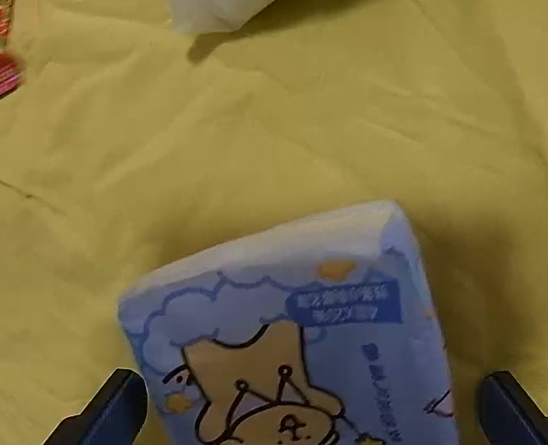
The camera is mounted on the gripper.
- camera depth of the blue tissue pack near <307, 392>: 9.0 centimeters.
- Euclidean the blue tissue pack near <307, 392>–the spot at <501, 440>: 5.9 centimeters.
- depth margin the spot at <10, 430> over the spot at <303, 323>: 8.4 centimeters.
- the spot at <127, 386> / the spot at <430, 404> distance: 8.2 centimeters.
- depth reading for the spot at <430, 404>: 8.4 centimeters.
